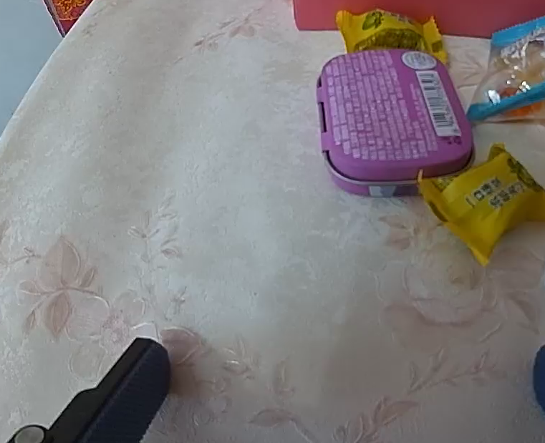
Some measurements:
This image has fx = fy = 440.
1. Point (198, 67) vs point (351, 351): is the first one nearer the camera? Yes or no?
no
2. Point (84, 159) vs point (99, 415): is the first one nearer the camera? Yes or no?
no
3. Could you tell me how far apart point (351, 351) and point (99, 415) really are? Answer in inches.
2.6 inches
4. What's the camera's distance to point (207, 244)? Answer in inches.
5.4 inches
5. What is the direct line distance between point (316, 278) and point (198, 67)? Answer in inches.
4.4 inches
